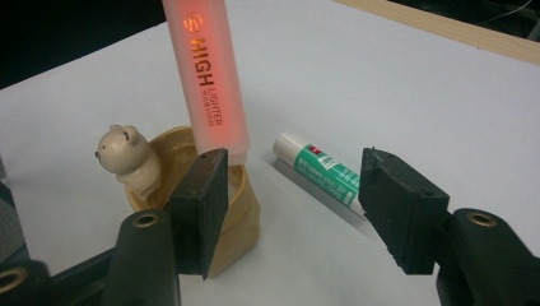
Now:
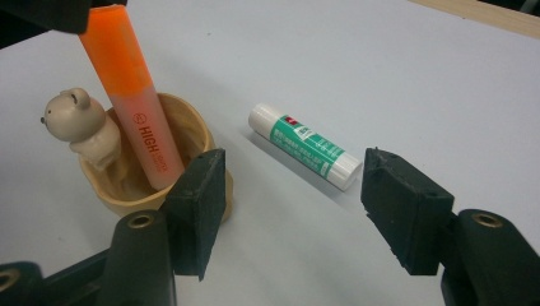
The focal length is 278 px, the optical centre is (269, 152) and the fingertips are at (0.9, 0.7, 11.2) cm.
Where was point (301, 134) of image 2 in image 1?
[325, 163]
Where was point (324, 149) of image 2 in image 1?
[347, 179]
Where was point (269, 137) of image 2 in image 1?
[293, 165]
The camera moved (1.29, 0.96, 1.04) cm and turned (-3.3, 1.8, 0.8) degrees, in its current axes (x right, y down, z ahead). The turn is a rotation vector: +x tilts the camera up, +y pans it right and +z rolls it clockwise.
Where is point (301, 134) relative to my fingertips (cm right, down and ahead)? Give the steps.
In image 1: (325, 163)
Lens distortion: small
Corrected for the turn = (325, 163) rotated by (3.3, -1.8, -0.8) degrees = (316, 146)
Parallax in x = 316 - 301 = 15 px
Pixels from centre = 316 - 269 = 47 px
Depth = (focal length · move right - pixels from centre · move ahead) / parallax = (278 · 1.29 - 47 · 1.04) / 15 = (358.62 - 48.88) / 15 = 309.74 / 15 = 20.6 cm
Right of the camera = (x - centre x) · depth / focal length = (301 - 269) · 20.6 / 278 = 2.4 cm
Down from the camera = (y - centre y) · depth / focal length = (134 - 152) · 20.6 / 278 = -1.3 cm
Offset = (right, down, depth) - fingertips = (2.4, -1.3, 20.6) - (0.9, 0.7, 11.2) = (1.5, -2.0, 9.4) cm
If I closed now, would that point be between the fingertips? no
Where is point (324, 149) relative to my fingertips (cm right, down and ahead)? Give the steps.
In image 1: (347, 179)
Lens distortion: small
Corrected for the turn = (347, 179) rotated by (3.3, -1.8, -0.8) degrees = (338, 162)
Parallax in x = 338 - 324 = 14 px
Pixels from centre = 338 - 269 = 69 px
Depth = (focal length · move right - pixels from centre · move ahead) / parallax = (278 · 1.29 - 69 · 1.04) / 14 = (358.62 - 71.76) / 14 = 286.86 / 14 = 20.5 cm
Right of the camera = (x - centre x) · depth / focal length = (324 - 269) · 20.5 / 278 = 4.1 cm
Down from the camera = (y - centre y) · depth / focal length = (149 - 152) · 20.5 / 278 = -0.2 cm
Offset = (right, down, depth) - fingertips = (4.1, -0.2, 20.5) - (0.9, 0.7, 11.2) = (3.2, -0.9, 9.3) cm
If I closed now, would that point be between the fingertips? no
